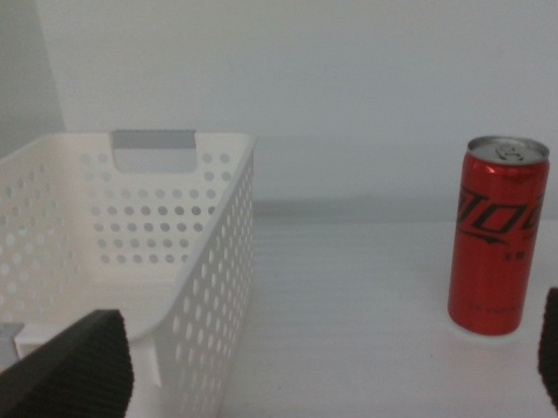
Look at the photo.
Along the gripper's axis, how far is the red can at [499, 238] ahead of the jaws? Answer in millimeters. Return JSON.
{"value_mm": 226}

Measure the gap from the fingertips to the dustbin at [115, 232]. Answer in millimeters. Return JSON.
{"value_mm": 390}

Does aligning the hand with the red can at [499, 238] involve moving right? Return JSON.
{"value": true}

